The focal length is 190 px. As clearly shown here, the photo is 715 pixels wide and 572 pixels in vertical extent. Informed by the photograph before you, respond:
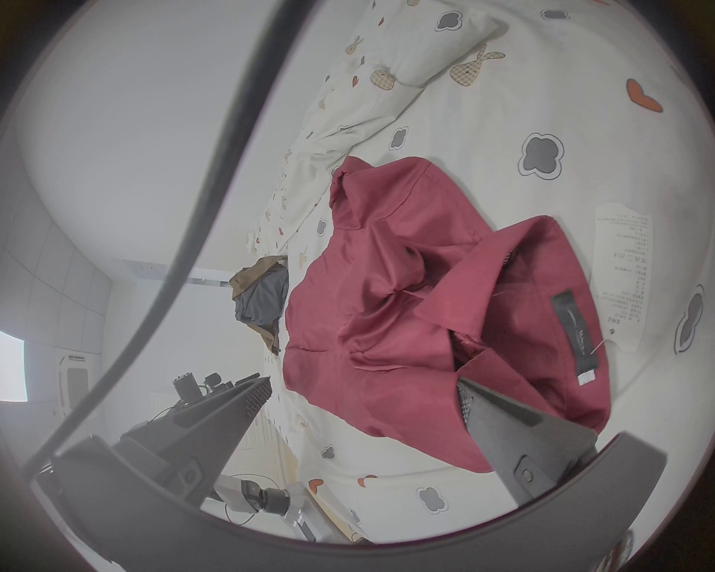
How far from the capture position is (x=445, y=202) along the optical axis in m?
0.179

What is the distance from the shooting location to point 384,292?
0.577 ft

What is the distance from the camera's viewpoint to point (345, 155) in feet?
1.356

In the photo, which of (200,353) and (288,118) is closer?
(288,118)

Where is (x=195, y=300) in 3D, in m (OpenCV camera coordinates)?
(-2.776, 0.247, 2.727)

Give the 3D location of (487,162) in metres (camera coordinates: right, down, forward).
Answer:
(0.126, -0.119, 0.145)

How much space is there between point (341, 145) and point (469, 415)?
0.483 metres

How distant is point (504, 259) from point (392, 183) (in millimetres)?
174

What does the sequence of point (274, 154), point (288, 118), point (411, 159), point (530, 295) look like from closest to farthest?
point (530, 295), point (411, 159), point (288, 118), point (274, 154)

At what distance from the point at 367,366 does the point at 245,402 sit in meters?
0.161

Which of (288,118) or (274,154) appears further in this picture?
(274,154)

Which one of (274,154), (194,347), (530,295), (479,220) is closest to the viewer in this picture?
(530,295)

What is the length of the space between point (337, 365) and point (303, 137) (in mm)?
839

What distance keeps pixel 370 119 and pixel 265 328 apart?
0.859 meters

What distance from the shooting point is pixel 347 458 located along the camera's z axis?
28.8cm

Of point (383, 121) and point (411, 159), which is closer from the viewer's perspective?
point (411, 159)

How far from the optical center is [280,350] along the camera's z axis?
2.550 feet

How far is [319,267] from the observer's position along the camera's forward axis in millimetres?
438

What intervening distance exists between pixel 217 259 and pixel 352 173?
7.502 ft

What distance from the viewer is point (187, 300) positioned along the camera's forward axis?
8.642 ft

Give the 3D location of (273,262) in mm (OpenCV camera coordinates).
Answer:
(-350, -98, 766)

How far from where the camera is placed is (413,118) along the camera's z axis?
0.764 feet

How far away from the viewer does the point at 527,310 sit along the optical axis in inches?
4.03
